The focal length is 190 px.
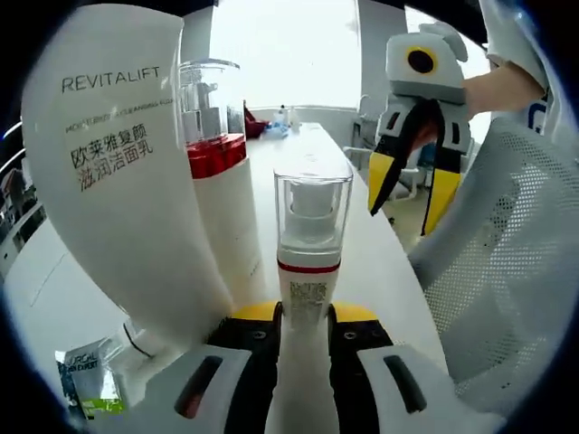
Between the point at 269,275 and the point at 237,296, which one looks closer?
the point at 237,296

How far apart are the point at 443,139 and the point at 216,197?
0.539ft

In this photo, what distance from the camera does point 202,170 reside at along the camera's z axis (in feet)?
0.218

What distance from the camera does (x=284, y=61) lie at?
165.9 cm

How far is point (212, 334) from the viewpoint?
68 millimetres

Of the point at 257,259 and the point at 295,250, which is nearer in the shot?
the point at 295,250

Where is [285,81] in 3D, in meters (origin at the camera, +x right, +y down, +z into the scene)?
(-0.090, -1.553, 1.809)

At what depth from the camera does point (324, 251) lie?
68mm

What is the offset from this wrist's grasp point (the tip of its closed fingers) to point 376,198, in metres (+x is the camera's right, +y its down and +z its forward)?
(0.064, -0.064, 0.008)

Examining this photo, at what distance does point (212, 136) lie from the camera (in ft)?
0.233

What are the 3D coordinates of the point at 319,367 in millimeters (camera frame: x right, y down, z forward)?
(18, 105, 101)

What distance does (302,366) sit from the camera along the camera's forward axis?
0.102 meters

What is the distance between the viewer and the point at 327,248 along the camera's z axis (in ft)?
0.222

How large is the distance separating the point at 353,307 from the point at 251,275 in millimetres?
63

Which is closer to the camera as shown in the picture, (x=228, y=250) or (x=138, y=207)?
(x=138, y=207)

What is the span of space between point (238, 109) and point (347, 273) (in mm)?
165

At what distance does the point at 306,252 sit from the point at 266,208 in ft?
0.725

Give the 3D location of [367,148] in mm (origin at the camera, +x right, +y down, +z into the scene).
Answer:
(740, -675, 1719)

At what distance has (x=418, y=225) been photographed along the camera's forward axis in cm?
153.6

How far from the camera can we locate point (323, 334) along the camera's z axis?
124 mm

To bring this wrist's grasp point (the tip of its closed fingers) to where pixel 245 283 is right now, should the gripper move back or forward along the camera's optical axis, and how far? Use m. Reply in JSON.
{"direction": "back", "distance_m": 0.018}

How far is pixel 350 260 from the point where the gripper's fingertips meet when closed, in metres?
0.092

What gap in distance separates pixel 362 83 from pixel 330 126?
676 mm

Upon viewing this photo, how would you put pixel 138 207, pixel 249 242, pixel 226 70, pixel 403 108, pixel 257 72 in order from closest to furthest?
1. pixel 138 207
2. pixel 226 70
3. pixel 249 242
4. pixel 403 108
5. pixel 257 72

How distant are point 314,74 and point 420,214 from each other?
193.9cm

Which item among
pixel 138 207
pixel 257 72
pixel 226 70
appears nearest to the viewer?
pixel 138 207

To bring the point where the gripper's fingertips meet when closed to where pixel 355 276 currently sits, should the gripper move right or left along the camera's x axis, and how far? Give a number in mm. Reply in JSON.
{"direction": "right", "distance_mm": 64}
